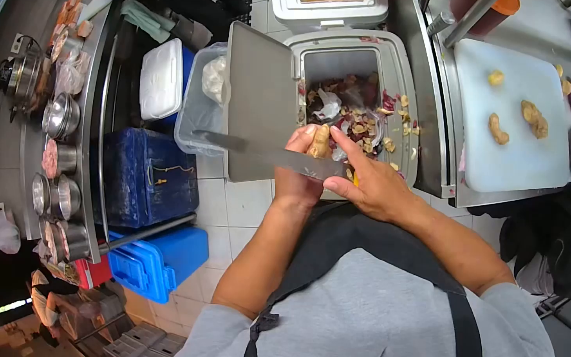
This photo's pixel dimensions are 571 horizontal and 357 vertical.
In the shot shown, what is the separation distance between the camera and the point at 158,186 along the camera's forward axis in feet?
3.647

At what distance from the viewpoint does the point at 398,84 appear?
57.6 centimetres

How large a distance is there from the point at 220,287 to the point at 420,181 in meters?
0.541

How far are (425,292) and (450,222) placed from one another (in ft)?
0.471

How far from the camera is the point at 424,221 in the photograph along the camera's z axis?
11.57 inches

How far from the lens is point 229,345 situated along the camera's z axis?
0.716 feet

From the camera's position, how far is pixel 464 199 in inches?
16.40

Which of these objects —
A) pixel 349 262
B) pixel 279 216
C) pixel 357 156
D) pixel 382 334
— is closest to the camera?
pixel 382 334

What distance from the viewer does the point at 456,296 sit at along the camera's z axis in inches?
7.46

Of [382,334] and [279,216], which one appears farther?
[279,216]

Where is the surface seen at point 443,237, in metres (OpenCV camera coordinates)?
(0.225, 0.089, 0.285)

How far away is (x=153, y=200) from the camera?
42.16 inches

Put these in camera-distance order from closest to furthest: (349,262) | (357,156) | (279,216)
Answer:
(349,262), (357,156), (279,216)

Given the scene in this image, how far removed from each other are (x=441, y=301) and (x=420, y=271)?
0.175ft

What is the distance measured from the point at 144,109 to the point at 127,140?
294 millimetres

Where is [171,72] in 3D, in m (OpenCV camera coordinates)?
(-0.634, -0.562, 1.119)

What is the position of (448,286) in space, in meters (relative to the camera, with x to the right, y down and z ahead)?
(0.181, 0.127, 0.208)

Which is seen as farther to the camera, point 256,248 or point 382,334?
point 256,248

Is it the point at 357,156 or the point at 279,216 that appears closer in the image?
the point at 357,156

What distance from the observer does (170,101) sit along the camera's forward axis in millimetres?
1133

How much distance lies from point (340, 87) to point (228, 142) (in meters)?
0.763

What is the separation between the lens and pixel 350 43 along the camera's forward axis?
60.3 centimetres

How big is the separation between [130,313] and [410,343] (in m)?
2.628
